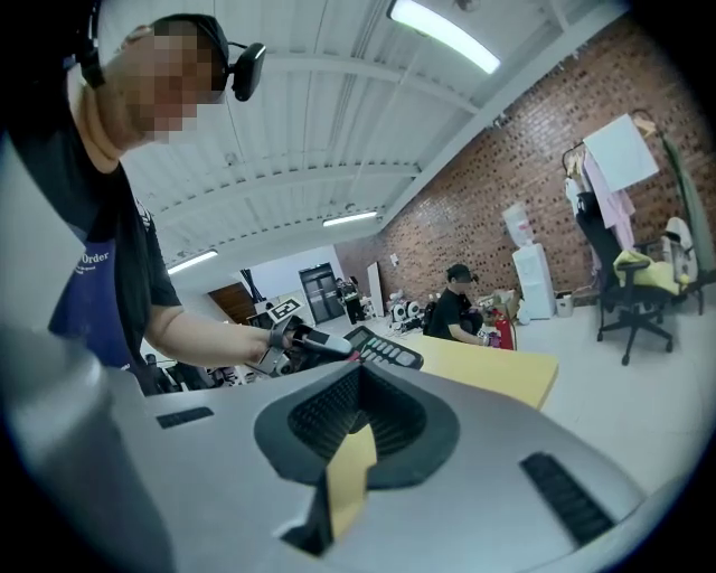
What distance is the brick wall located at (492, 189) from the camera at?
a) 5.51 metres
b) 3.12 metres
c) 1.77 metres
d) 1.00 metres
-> c
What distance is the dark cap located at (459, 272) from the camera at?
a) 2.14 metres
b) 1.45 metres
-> b
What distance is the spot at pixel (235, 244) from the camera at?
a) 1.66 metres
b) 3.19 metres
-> b
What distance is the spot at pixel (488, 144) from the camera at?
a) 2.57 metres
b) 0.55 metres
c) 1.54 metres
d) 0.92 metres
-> c
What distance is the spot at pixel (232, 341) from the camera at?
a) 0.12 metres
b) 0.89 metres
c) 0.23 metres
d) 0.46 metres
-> c
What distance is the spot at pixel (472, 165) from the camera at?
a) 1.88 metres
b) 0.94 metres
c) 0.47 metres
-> a
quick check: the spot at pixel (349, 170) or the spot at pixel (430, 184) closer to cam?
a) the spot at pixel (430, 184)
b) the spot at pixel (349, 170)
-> b
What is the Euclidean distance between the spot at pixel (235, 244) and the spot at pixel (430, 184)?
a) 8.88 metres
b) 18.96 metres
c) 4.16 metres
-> c
